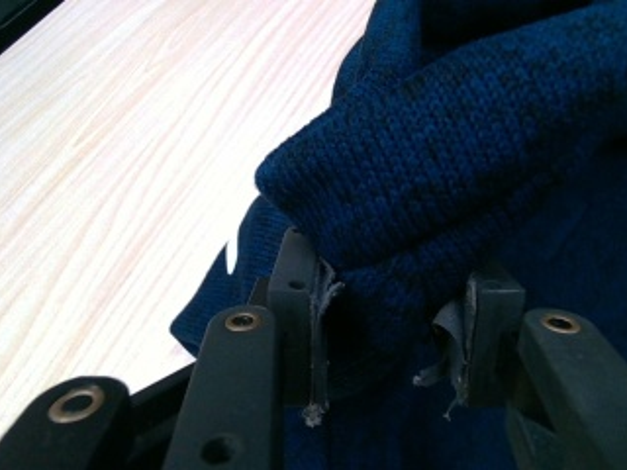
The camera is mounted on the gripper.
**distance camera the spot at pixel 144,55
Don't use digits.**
Thirty-three centimetres.

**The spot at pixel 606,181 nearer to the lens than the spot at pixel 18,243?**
Yes.

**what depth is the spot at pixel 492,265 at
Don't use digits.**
Nine centimetres.

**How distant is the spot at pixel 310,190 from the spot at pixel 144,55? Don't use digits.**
Thirty centimetres.

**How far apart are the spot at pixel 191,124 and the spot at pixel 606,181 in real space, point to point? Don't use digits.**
Twenty-three centimetres.

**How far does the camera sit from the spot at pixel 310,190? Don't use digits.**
Nine centimetres.

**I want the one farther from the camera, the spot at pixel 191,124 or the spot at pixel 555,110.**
The spot at pixel 191,124.

